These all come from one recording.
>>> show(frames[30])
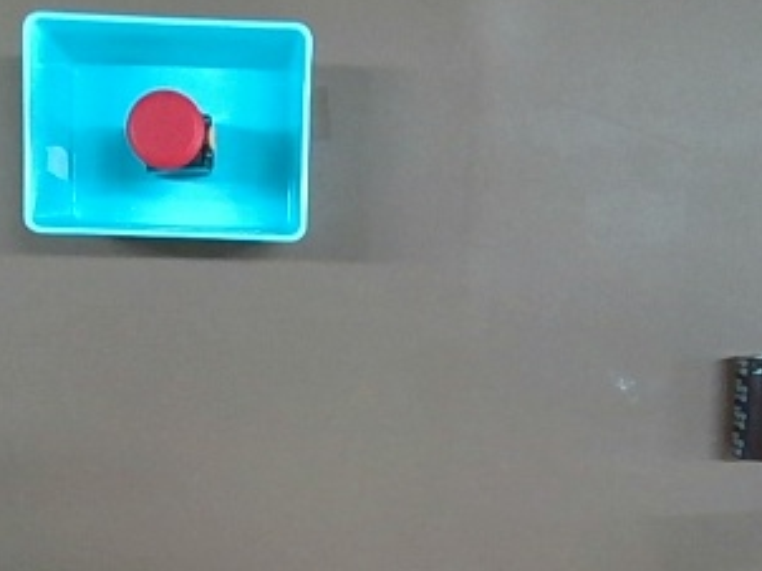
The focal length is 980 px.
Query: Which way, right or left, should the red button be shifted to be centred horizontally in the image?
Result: Right
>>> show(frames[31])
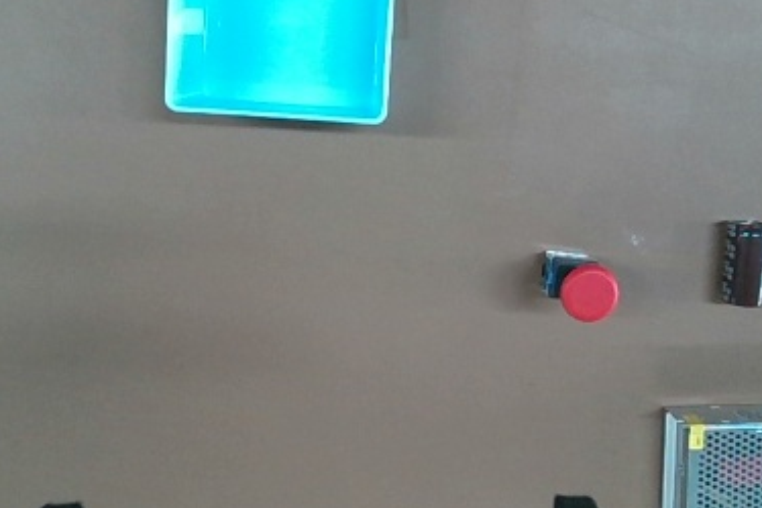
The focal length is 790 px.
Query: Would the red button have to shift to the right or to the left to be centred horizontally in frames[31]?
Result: Left
